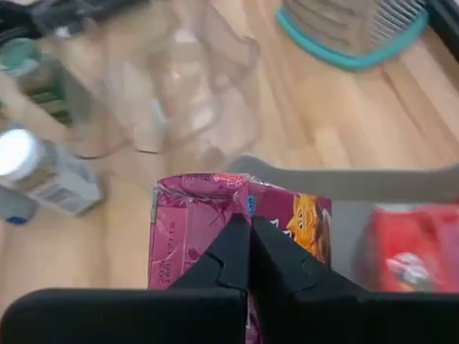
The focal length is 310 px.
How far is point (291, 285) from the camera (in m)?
0.061
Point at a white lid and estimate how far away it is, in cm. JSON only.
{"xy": [13, 152], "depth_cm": 25.7}
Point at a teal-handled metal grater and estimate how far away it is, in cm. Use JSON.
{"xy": [354, 32], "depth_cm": 30.2}
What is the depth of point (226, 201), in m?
0.105
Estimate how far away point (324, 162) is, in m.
0.298
